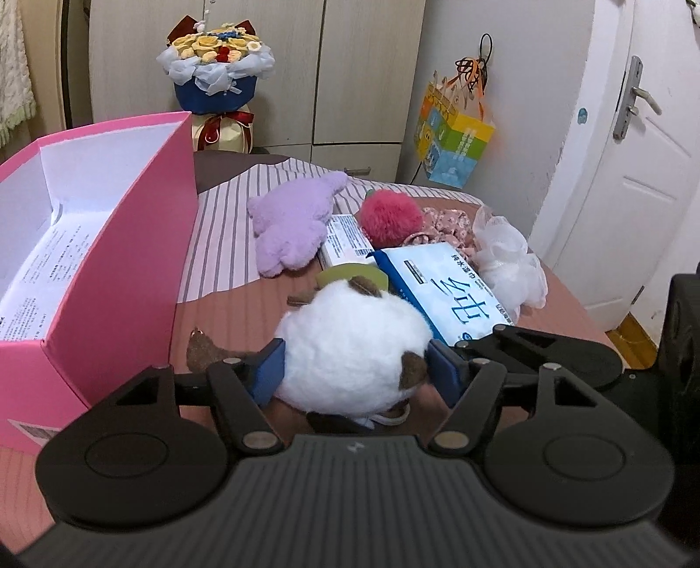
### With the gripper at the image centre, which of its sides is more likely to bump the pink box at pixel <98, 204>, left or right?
Left

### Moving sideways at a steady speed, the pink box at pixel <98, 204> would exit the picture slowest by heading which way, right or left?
Right

